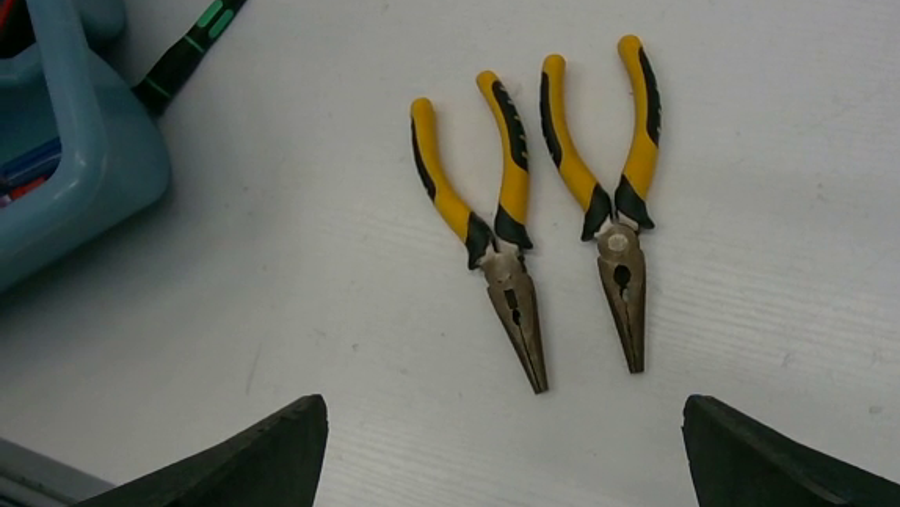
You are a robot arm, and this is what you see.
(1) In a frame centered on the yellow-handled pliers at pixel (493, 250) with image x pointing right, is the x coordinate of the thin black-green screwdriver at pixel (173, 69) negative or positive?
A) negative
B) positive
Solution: A)
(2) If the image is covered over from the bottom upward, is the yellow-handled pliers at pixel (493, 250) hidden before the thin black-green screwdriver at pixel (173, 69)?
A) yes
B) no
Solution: A)
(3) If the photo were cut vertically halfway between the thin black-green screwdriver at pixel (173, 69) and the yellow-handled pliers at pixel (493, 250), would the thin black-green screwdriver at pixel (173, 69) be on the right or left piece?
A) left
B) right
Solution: A)
